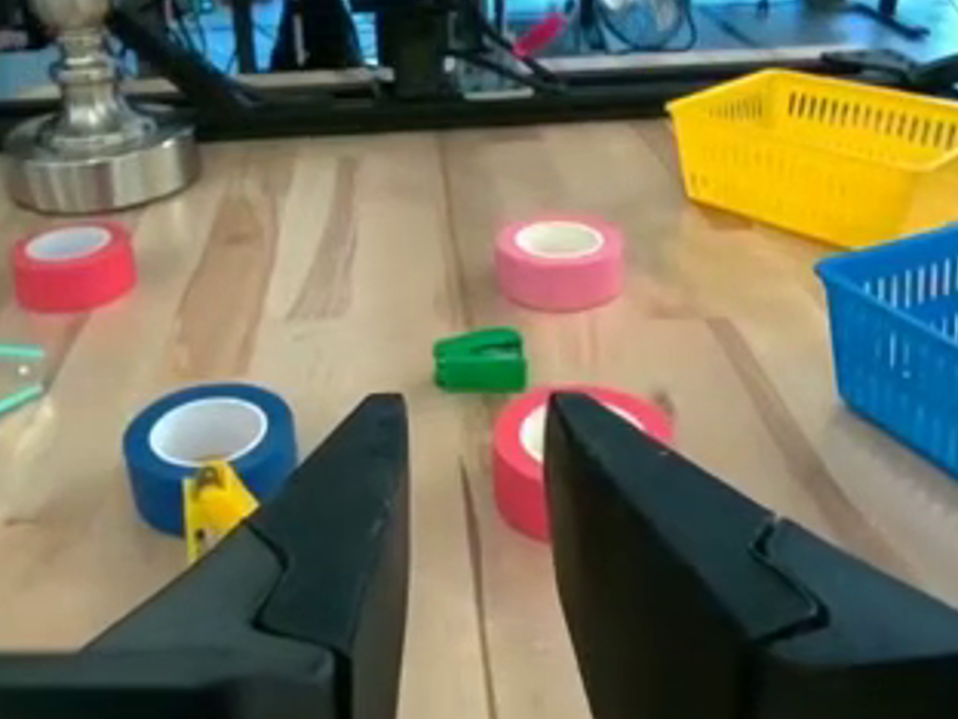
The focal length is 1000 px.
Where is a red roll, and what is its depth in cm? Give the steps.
Pixel: (72, 262)
Opposite edges: (16, 279), (133, 256)
Size in the image = √((133 - 16)² + (279 - 256)²) = 119 px
Real size ≈ 5.8 cm
Distance = focal length · real size / size in the image = 1000 · 5.8 / 119 = 48.7 cm
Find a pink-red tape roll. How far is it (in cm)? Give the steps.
Pixel: (563, 250)
Opposite edges: (495, 262), (624, 262)
Size in the image = 624 - 495 = 129 px
Real size ≈ 6.1 cm
Distance = focal length · real size / size in the image = 1000 · 6.1 / 129 = 47.3 cm
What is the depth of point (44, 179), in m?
0.611
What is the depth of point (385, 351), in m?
0.448
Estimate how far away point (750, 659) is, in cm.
6.5
